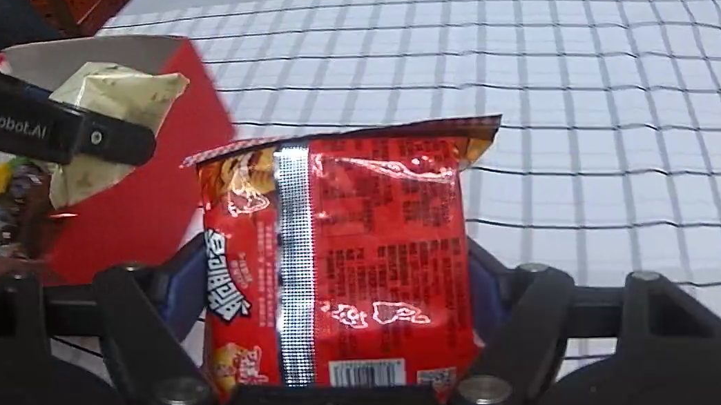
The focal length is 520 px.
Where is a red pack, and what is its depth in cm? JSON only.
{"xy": [336, 240], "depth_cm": 11.9}
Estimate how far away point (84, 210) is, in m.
0.29
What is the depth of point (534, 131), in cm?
38.4
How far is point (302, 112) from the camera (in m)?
0.46
